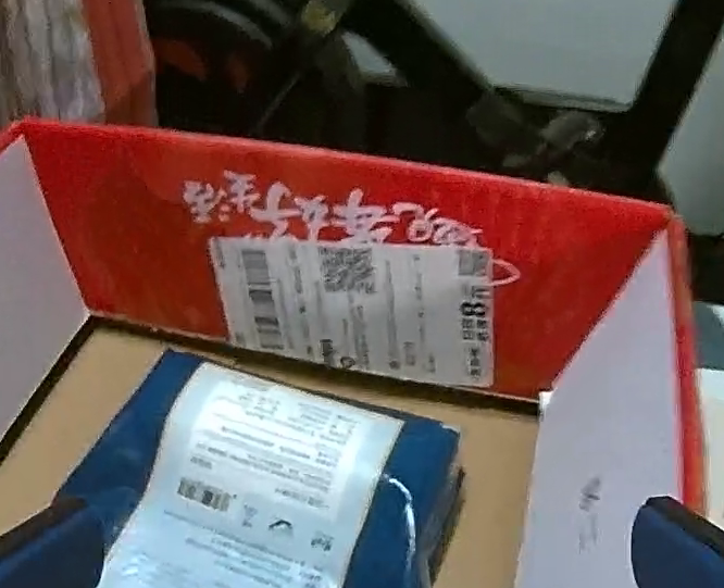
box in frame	Yes
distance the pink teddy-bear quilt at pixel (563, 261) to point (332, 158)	Not in this picture
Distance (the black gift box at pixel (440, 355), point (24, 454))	Not in view
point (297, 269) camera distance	36.7 cm
